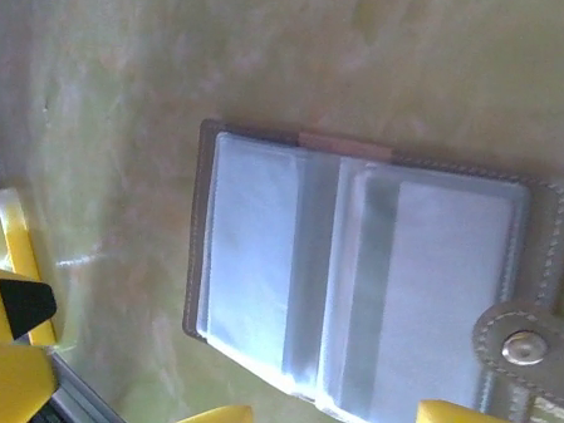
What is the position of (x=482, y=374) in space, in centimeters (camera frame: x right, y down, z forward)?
(5.9, 4.8, 13.7)

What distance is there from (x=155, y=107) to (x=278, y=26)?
93 millimetres

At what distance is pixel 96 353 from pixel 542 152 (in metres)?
0.301

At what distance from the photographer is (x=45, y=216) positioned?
14.67 inches

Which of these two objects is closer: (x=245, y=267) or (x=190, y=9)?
(x=245, y=267)

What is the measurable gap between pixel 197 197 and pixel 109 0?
0.452 ft

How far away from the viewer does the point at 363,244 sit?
0.535ft

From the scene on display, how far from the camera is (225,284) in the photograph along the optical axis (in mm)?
214

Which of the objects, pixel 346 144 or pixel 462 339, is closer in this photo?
pixel 462 339

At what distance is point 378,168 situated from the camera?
0.522 ft

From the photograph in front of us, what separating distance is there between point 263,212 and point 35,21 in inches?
10.53

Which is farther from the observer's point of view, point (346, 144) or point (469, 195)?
point (346, 144)

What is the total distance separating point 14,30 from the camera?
389 millimetres

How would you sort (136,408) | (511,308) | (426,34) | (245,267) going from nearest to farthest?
(511,308) < (426,34) < (245,267) < (136,408)

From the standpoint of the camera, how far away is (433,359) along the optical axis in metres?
0.147

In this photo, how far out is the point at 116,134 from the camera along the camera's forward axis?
292mm

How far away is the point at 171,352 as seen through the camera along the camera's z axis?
26.6 cm

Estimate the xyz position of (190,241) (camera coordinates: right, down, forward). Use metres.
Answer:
(-0.043, 0.015, 0.237)

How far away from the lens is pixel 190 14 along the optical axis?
0.777ft

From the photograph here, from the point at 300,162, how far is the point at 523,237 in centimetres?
8.2

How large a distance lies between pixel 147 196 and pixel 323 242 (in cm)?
13.3

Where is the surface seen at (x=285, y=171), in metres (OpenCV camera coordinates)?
(0.002, -0.015, 0.184)

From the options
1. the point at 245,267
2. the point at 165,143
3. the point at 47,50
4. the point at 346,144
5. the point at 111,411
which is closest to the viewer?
the point at 346,144
